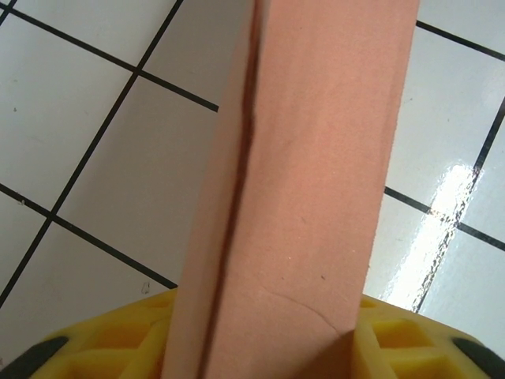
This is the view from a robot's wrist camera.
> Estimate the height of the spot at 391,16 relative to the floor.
approximately 11.1 centimetres
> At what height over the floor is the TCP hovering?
approximately 7.4 centimetres
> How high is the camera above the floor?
approximately 17.2 centimetres
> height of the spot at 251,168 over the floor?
approximately 11.3 centimetres
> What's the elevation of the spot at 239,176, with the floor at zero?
approximately 11.3 centimetres
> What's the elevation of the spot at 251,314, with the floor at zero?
approximately 10.9 centimetres
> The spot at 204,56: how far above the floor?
approximately 0.0 centimetres
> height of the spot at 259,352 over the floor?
approximately 10.8 centimetres
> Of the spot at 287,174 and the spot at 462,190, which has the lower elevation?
the spot at 462,190
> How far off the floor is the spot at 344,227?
approximately 10.6 centimetres
